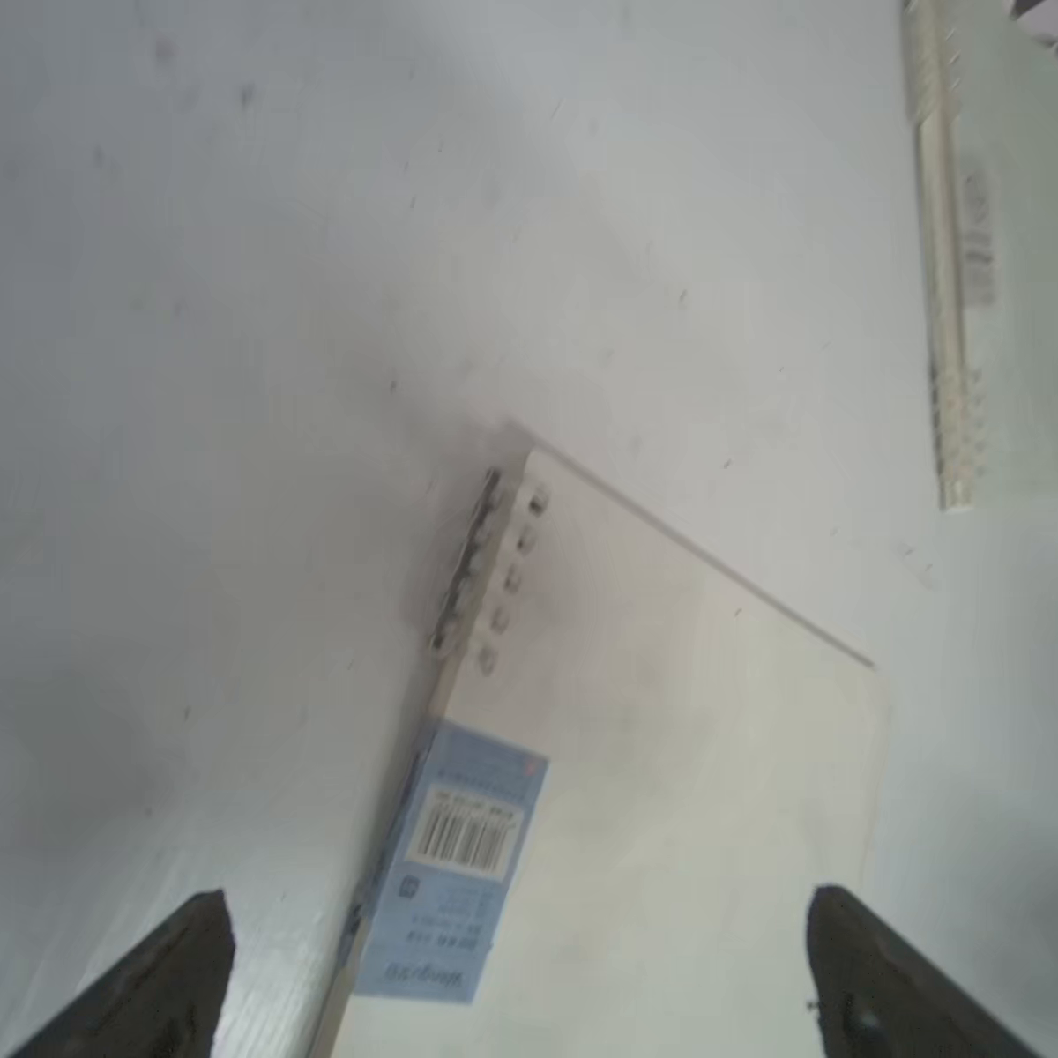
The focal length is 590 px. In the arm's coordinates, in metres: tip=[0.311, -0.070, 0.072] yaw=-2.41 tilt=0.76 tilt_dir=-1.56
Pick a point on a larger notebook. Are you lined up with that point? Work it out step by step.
Larger notebook: at (646, 777)
Going straight down, the gripper lands at: (356, 799)
Offset right in the image ≈ 0.087 m
Offset up in the image ≈ -0.005 m (as if seen from straight overhead; perspective puts the point's pixel above the landing spot)
Image right, in the arm's axes = (cos(yaw), sin(yaw)) = (cos(-2.41), sin(-2.41)) = (-0.744, -0.668)
Image up, in the arm's axes = (-sin(yaw), cos(yaw)) = (0.668, -0.744)
Move = offset right * image right + offset up * image up = 0.087 * (-0.744, -0.668) + (-0.005) * (0.668, -0.744) = (-0.068, -0.054) m
New position = tip + move = (0.311, -0.070) + (-0.068, -0.054) = (0.243, -0.124) m
Distance to move = sqrt((-0.068)^2 + (-0.054)^2) = 0.087 m
Lined up (within 0.02 m)? 0.087 >= 0.02, so no
